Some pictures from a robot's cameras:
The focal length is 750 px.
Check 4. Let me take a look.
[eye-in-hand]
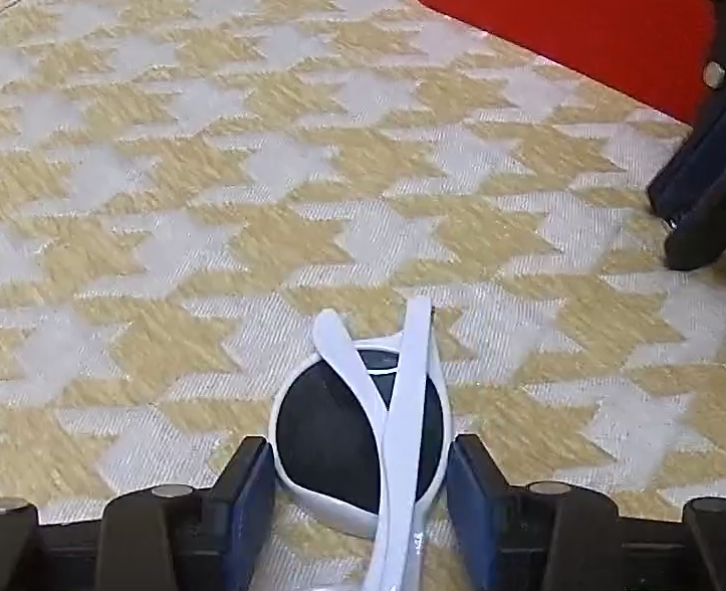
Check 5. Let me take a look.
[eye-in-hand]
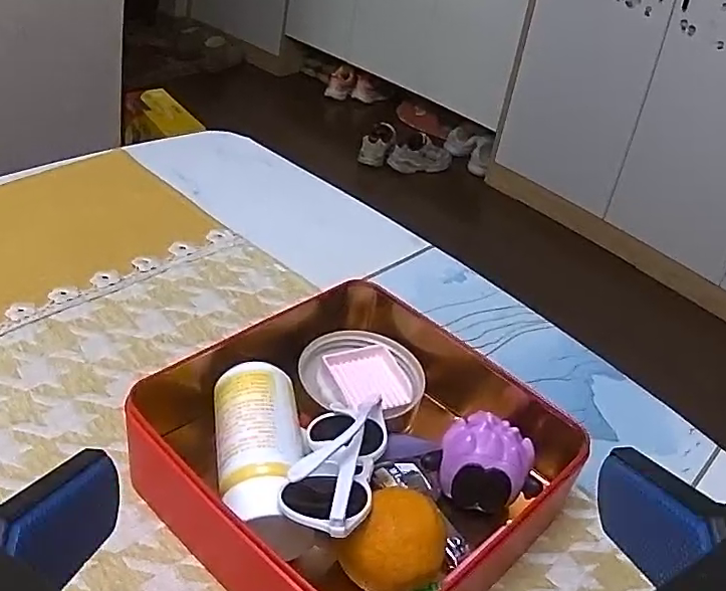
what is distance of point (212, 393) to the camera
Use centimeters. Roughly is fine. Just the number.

42

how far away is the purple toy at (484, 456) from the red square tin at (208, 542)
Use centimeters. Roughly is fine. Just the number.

15

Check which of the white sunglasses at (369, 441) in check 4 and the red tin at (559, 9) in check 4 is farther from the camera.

red tin

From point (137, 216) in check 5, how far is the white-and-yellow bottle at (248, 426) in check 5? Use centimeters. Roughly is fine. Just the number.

28

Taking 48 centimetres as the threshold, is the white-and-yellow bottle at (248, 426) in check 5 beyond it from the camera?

No.

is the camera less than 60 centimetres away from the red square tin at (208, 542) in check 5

Yes.

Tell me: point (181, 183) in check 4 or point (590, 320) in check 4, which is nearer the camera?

point (590, 320) in check 4

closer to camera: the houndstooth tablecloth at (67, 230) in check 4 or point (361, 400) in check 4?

point (361, 400) in check 4

